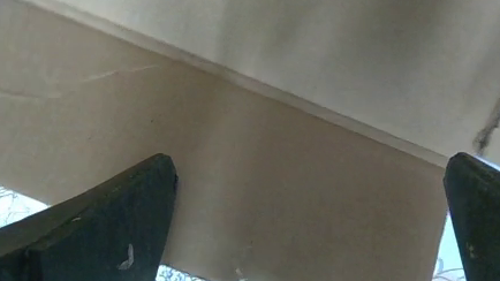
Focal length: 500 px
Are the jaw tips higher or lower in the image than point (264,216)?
Higher.

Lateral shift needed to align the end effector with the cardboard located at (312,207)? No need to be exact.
1 mm to the right.

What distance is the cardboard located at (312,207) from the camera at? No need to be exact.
Roughly 159 mm.

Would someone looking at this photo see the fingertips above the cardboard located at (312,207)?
Yes.

